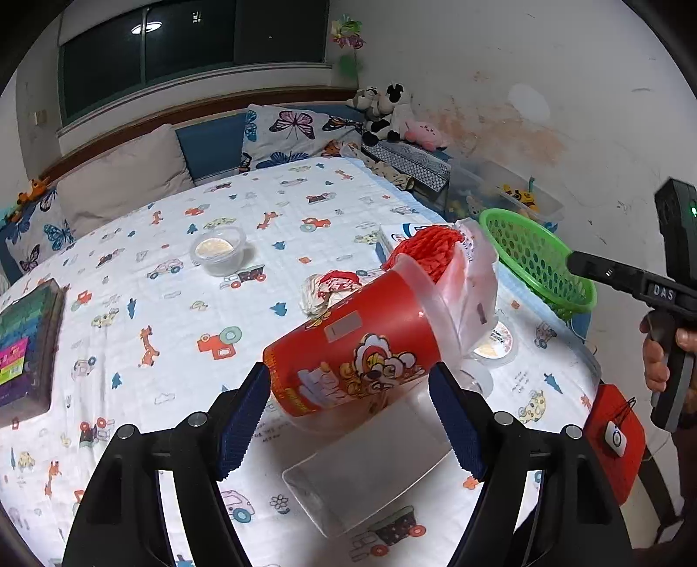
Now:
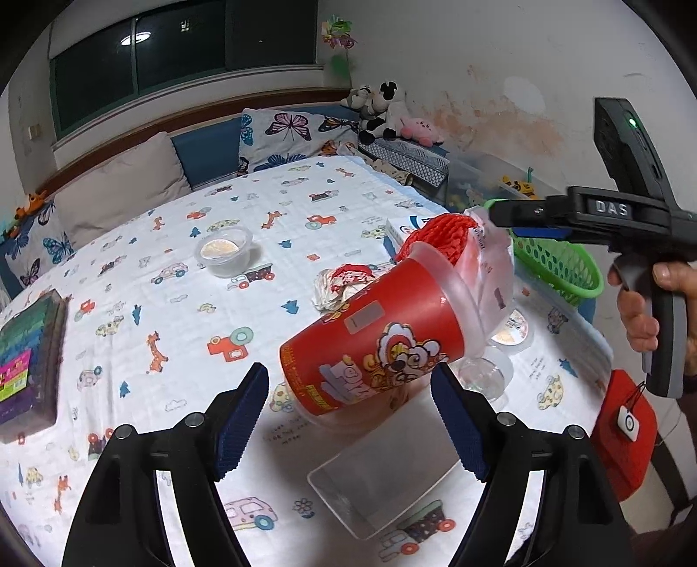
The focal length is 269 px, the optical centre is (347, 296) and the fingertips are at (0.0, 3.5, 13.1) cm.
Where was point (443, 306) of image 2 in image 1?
[420, 320]
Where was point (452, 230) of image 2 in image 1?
[438, 243]
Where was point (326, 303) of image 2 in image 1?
[312, 308]
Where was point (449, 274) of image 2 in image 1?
[429, 289]
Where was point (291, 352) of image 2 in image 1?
[272, 356]
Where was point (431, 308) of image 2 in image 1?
[408, 321]
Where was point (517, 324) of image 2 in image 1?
[501, 337]
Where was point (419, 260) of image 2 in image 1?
[401, 273]
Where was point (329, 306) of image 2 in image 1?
[315, 311]
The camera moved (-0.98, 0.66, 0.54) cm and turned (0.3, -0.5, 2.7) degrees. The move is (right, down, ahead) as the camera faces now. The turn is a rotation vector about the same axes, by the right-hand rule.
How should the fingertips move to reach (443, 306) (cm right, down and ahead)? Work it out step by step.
In image 1: (420, 320)
Lens distortion: too large to triangulate
Depth ~ 14.1 cm
Right of the camera ~ 5.3 cm
Down from the camera ~ 0.6 cm
Offset = (right, down, depth) - fingertips = (5.3, 0.6, 14.1) - (0.0, 3.5, 13.1) = (5.3, -2.9, 1.0) cm
Between the fingers? no
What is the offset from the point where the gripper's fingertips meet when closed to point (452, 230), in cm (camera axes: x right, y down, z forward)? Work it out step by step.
In image 1: (438, 243)
Lens distortion: too large to triangulate
Depth ~ 17.3 cm
Right of the camera ~ 7.3 cm
Down from the camera ~ -4.6 cm
Offset = (right, down, depth) - fingertips = (7.3, -4.6, 17.3) - (0.0, 3.5, 13.1) = (7.3, -8.1, 4.2) cm
Between the fingers? no
